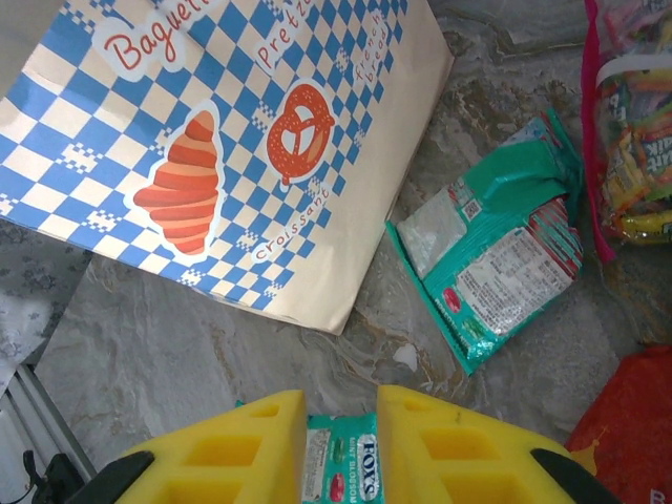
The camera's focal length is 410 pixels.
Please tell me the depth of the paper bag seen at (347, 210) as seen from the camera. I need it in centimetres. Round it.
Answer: about 29 centimetres
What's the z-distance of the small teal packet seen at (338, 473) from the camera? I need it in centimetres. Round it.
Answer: about 29 centimetres
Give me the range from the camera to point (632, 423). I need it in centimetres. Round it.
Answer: about 21 centimetres
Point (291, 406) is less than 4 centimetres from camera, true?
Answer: no
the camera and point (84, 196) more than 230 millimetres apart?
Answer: no
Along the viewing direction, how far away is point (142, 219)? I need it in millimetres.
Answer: about 187 millimetres
